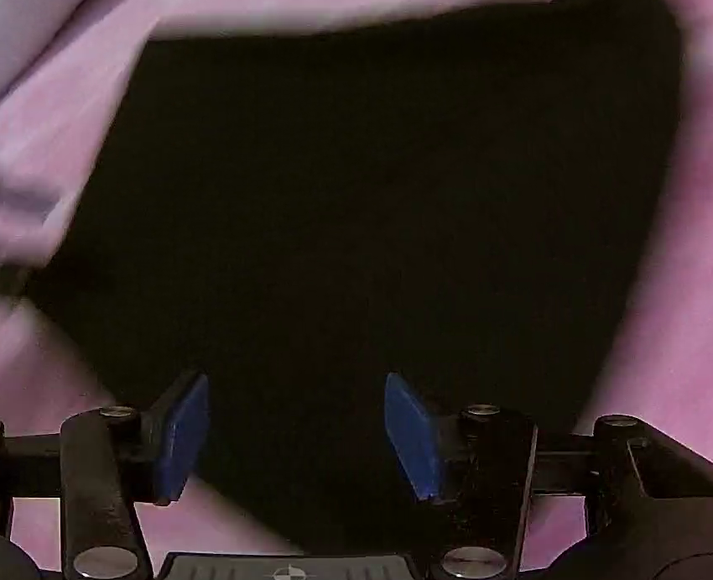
Range to the surface at (204, 69)?
1) 37.9 centimeters
2) 73.9 centimeters
1) 37.9 centimeters
how far between the surface at (353, 232) and the surface at (626, 284)
1) 5.7 centimeters
2) 10.8 centimeters
2) 10.8 centimeters
Quick check: how far is the surface at (221, 284) from the surface at (493, 287)?
1) 11.7 centimeters
2) 22.4 centimeters
1) 11.7 centimeters
Tell me the distance between the camera and the surface at (304, 61).
1) 34.5 centimeters
2) 63.4 centimeters
1) 34.5 centimeters
Between the surface at (304, 61) and the surface at (204, 69), what's the distance?
1) 7.9 centimeters
2) 3.8 centimeters
3) 1.8 centimeters
1) 7.9 centimeters
Distance of the surface at (353, 232) from the lens?
1) 24.7 centimeters
2) 13.5 centimeters
1) 24.7 centimeters
Compare the depth of the surface at (493, 287) and the surface at (322, 160). Which is farther?
1) the surface at (493, 287)
2) the surface at (322, 160)
2) the surface at (322, 160)
Is the surface at (626, 284) at a shallower depth than the surface at (221, 284)?
1) Yes
2) No
1) Yes
